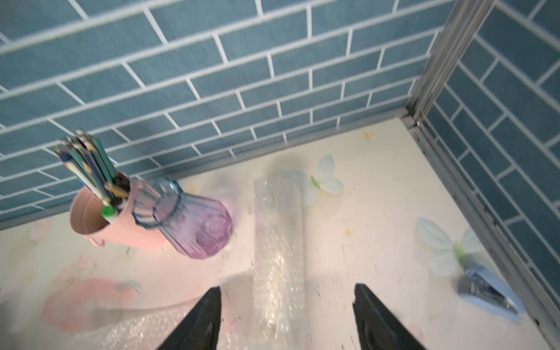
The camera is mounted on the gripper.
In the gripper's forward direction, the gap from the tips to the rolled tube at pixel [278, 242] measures 5.6 in.
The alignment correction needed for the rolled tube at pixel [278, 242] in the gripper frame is 0.3 in to the left and 4.0 in down.
